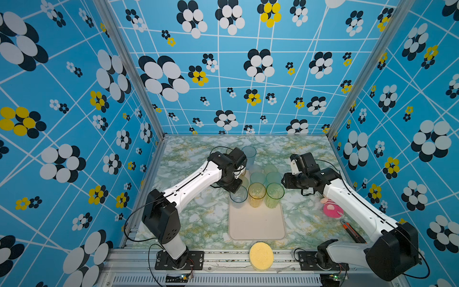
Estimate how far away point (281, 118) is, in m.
1.157
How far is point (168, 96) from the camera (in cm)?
104.1
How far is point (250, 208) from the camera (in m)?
0.899
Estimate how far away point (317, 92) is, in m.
1.012
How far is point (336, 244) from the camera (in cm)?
63.4
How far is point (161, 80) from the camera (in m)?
0.959
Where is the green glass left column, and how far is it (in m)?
(274, 190), 0.830 m
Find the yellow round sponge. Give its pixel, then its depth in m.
(261, 257), 0.735 m
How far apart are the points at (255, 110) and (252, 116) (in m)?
0.047
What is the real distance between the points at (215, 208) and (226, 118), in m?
0.576
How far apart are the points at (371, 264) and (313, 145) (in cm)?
81.2
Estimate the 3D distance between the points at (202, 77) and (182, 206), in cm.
74.1
